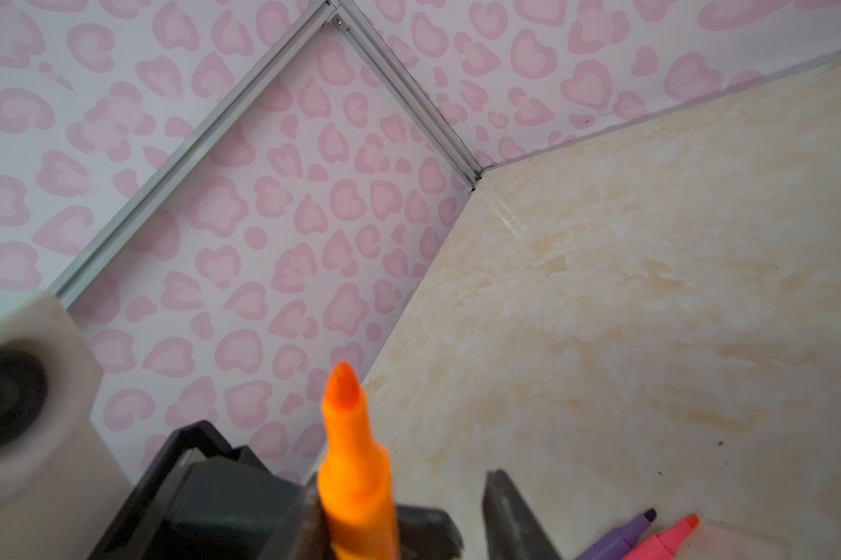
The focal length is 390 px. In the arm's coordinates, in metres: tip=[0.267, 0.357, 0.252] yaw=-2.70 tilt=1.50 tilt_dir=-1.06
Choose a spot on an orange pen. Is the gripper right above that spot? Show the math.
Orange pen: pixel (354, 474)
Going straight down, the gripper lands at: (428, 510)
Error right in the picture ≈ 0.012 m, after correcting for the viewing angle (in raw pixels, the point is left of the landing spot)
Error up in the picture ≈ -0.012 m, after correcting for the viewing angle (in raw pixels, the point is above the landing spot)
Picture right, in the arm's axes = (cos(yaw), sin(yaw)) = (cos(-2.70), sin(-2.70)) = (-0.904, -0.427)
Picture up, in the arm's axes = (-sin(yaw), cos(yaw)) = (0.427, -0.904)
Move = error right * picture right + error up * picture up = 0.012 * (-0.904, -0.427) + (-0.012) * (0.427, -0.904) = (-0.016, 0.006) m
Target = tip + move = (0.267, 0.357) + (-0.016, 0.006) = (0.251, 0.363) m
Distance to move = sqrt((-0.016)^2 + 0.006^2) = 0.017 m
Lined up (within 0.02 m)? 0.017 < 0.02, so yes
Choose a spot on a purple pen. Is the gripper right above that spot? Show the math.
Purple pen: pixel (618, 540)
Going straight down, the gripper lands at: (428, 510)
Error right in the picture ≈ -0.024 m, after correcting for the viewing angle (in raw pixels, the point is right of the landing spot)
Error up in the picture ≈ 0.072 m, after correcting for the viewing angle (in raw pixels, the point is below the landing spot)
Picture right, in the arm's axes = (cos(yaw), sin(yaw)) = (cos(-2.70), sin(-2.70)) = (-0.904, -0.427)
Picture up, in the arm's axes = (-sin(yaw), cos(yaw)) = (0.427, -0.904)
Move = error right * picture right + error up * picture up = -0.024 * (-0.904, -0.427) + 0.072 * (0.427, -0.904) = (0.052, -0.055) m
Target = tip + move = (0.267, 0.357) + (0.052, -0.055) = (0.319, 0.302) m
Distance to move = sqrt(0.052^2 + (-0.055)^2) = 0.076 m
Lined up (within 0.02 m)? 0.076 >= 0.02, so no
